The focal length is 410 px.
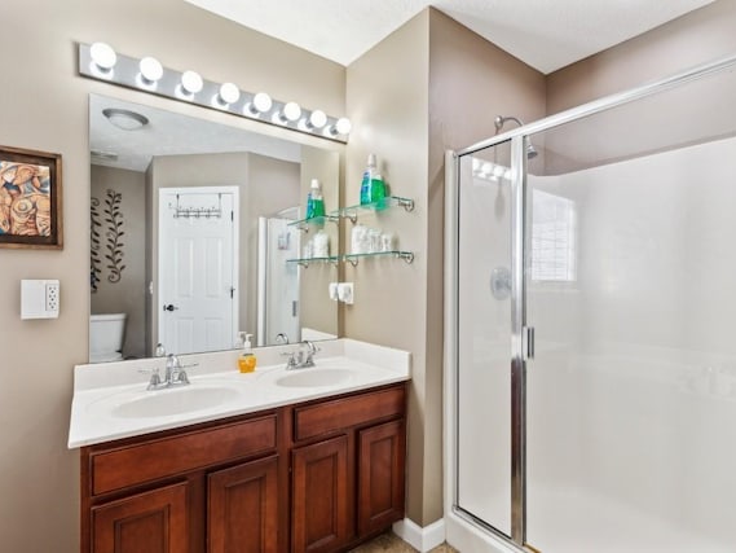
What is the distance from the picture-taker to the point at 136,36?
1825 mm

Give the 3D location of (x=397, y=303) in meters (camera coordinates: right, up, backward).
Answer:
(0.15, -0.14, -2.09)

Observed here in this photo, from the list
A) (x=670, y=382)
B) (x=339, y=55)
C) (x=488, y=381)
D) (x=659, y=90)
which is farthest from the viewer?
(x=339, y=55)

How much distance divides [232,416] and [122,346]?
2.28 feet

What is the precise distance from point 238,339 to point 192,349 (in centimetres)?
22

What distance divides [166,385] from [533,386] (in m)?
1.59

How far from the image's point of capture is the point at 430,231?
1.98m

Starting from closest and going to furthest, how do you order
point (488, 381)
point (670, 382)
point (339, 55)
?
point (670, 382)
point (488, 381)
point (339, 55)

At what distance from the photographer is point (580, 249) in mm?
1798

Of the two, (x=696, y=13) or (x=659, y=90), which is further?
(x=696, y=13)

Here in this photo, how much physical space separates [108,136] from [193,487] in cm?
146

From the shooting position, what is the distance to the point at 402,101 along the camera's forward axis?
210cm

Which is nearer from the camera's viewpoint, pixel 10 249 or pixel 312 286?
pixel 10 249

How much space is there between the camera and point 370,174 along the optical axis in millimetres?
2156

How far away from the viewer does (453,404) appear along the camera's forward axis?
6.59 feet

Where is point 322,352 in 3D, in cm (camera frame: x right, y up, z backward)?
(-26, -44, -235)

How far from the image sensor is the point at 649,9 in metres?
1.95

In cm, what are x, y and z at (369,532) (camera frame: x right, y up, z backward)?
(1, -116, -185)

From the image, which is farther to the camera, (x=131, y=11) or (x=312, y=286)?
(x=312, y=286)

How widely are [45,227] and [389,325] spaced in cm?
154

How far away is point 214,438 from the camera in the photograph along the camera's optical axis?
56.5 inches

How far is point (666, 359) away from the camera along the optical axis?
5.32 feet

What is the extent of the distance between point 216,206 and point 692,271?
210cm
